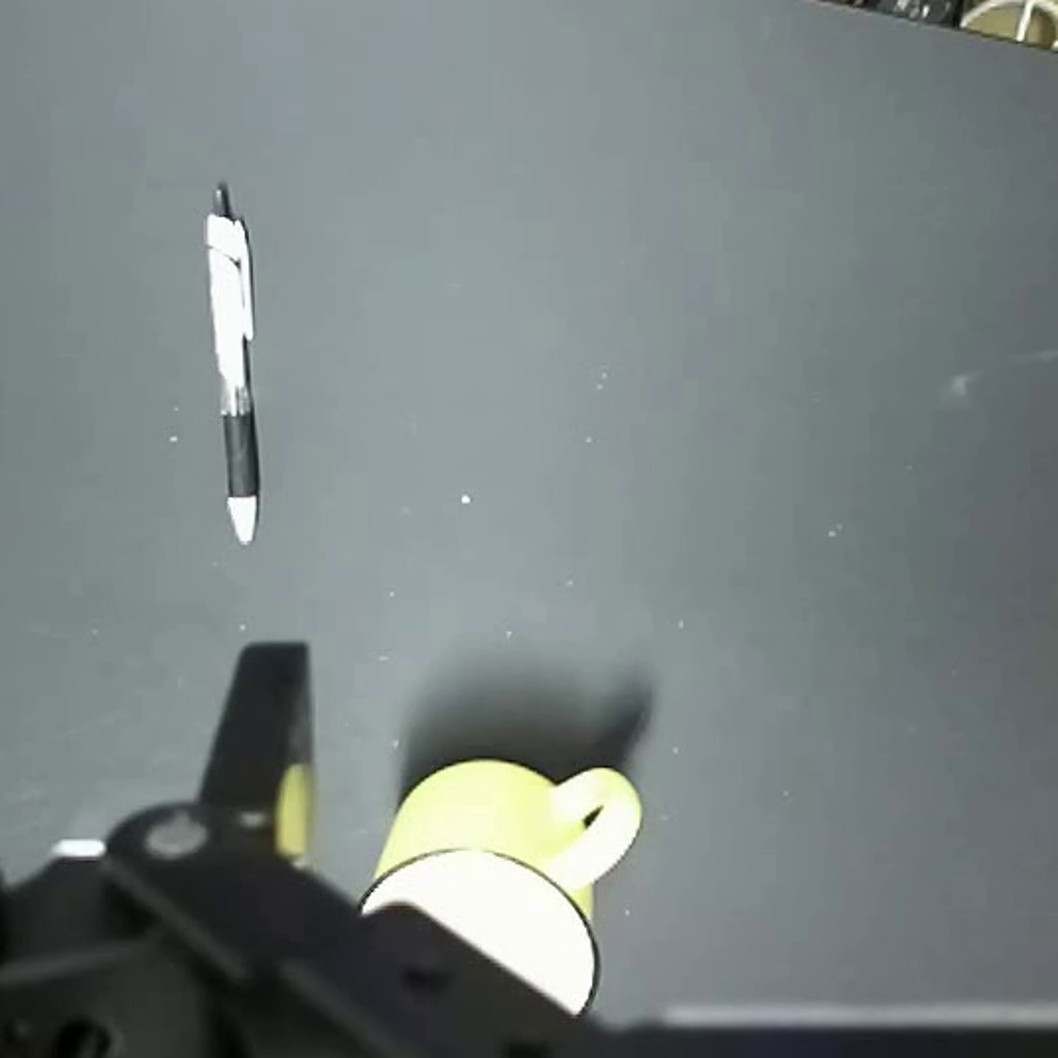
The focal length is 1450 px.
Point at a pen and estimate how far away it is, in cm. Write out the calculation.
Location: (224, 231)
Opposite edges: (222, 184), (250, 540)
Apparent span = sqrt((250 - 222)**2 + (540 - 184)**2) = 357 px
Physical span ~ 14.3 cm
Distance from the camera = focal length * physical span / apparent span = 1450 * 14.3 / 357 = 58.1 cm
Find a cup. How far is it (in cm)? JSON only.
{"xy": [504, 839], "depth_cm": 55.7}
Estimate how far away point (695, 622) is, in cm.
58.7
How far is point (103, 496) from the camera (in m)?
0.601
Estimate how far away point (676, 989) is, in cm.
64.6
